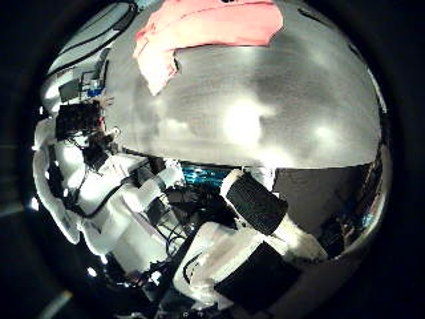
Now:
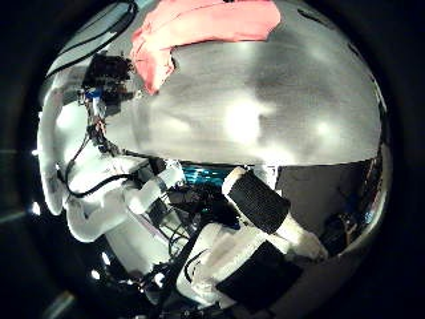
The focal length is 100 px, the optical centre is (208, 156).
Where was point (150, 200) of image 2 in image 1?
[149, 199]
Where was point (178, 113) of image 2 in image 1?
[179, 114]
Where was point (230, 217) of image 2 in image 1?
[228, 218]
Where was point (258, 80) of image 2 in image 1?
[258, 84]
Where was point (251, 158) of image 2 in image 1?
[249, 160]
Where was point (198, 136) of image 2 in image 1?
[198, 136]
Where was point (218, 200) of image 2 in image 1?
[216, 200]
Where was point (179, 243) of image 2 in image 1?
[177, 243]
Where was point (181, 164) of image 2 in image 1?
[180, 164]
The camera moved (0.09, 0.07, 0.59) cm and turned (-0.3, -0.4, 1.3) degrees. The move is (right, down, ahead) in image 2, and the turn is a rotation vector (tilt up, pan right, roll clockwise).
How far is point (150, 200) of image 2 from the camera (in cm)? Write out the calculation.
Match in image 1: (149, 199)
Lens distortion: too large to triangulate
Depth ≈ 38.9 cm
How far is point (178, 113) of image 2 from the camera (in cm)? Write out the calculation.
Match in image 1: (179, 114)
Lens distortion: small
With the camera's turn undone = (179, 114) rotated by (0.3, 0.4, -1.3) degrees = (179, 114)
Shift in x = 179 - 178 = 1 px, too small to triangulate
Depth ≈ 31.8 cm
